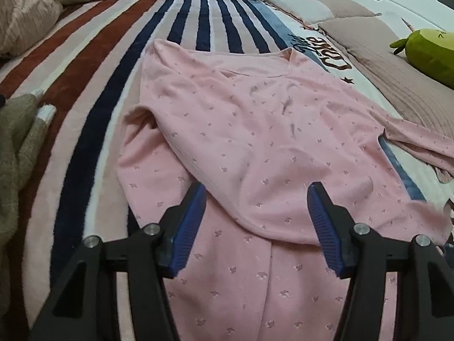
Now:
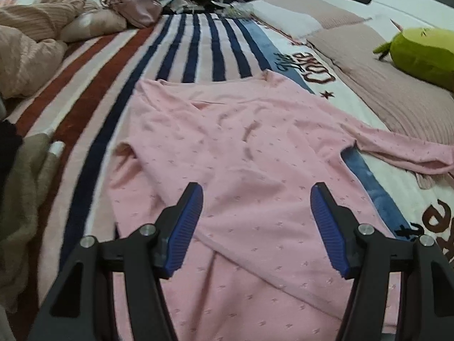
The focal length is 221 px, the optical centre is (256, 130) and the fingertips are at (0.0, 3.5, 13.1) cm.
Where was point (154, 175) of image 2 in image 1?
[185, 150]
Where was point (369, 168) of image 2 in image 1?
[396, 158]
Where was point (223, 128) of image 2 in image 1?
[257, 101]
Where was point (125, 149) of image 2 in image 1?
[139, 116]
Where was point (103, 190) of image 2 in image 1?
[108, 169]
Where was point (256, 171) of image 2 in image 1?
[304, 151]
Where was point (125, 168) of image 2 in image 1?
[141, 141]
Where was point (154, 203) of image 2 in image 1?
[185, 187]
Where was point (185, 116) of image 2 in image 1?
[211, 84]
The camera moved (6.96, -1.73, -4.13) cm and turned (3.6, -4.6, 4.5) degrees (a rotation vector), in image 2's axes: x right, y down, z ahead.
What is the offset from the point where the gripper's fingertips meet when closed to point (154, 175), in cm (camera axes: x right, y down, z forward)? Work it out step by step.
In image 1: (185, 150)
Lens distortion: too large to triangulate
Estimated depth ≈ 22.3 cm
Right of the camera ≈ -11.2 cm
Down from the camera ≈ 5.0 cm
From the fingertips = (right, down, depth) − fingertips = (-11.2, 5.0, 22.3) − (0.0, 3.5, 13.1) = (-11.2, 1.5, 9.2) cm
Would the fingertips close on that exact spot? no
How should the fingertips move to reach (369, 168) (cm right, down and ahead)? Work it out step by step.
In image 1: (396, 158)
Lens distortion: too large to triangulate
Estimated depth ≈ 32.0 cm
Right of the camera ≈ 18.2 cm
Down from the camera ≈ 6.2 cm
From the fingertips = (right, down, depth) − fingertips = (18.2, 6.2, 32.0) − (0.0, 3.5, 13.1) = (18.2, 2.7, 18.9) cm
Would the fingertips close on that exact spot? no
